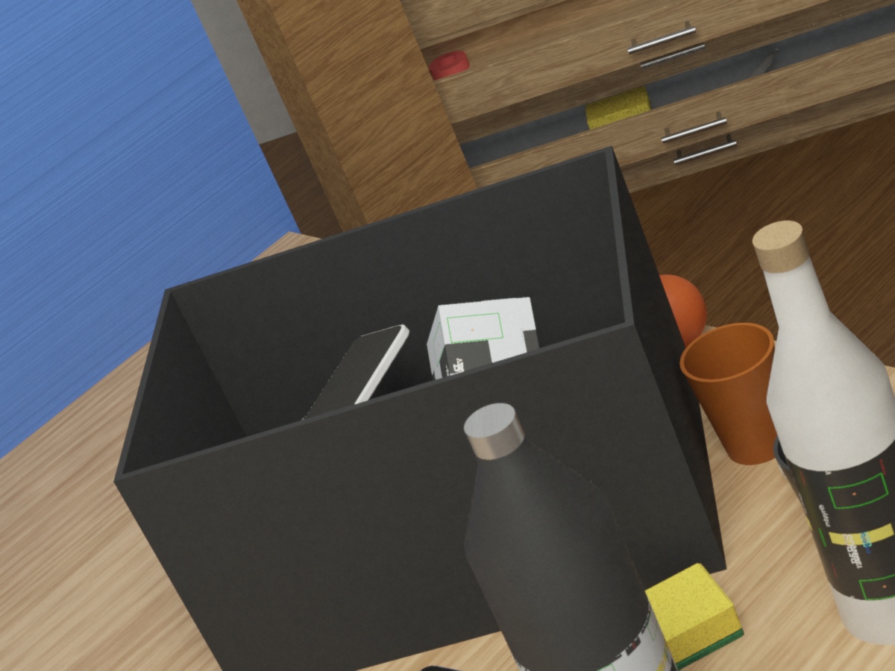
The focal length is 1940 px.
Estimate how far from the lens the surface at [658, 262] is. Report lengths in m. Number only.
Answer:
3.06
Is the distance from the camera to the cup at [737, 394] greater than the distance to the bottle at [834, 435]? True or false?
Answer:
true
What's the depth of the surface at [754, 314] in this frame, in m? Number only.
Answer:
2.84
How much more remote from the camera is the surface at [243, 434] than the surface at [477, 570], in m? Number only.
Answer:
0.53
